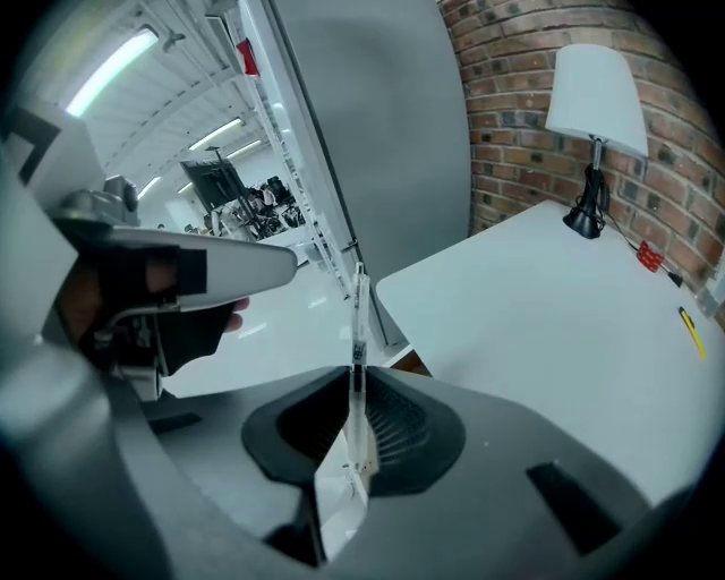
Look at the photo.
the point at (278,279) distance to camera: 9.5 centimeters
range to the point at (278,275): 9.4 centimeters
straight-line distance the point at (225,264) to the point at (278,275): 3.2 centimeters
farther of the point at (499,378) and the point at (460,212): The point at (460,212)
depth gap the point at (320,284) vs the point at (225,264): 156.9 centimeters
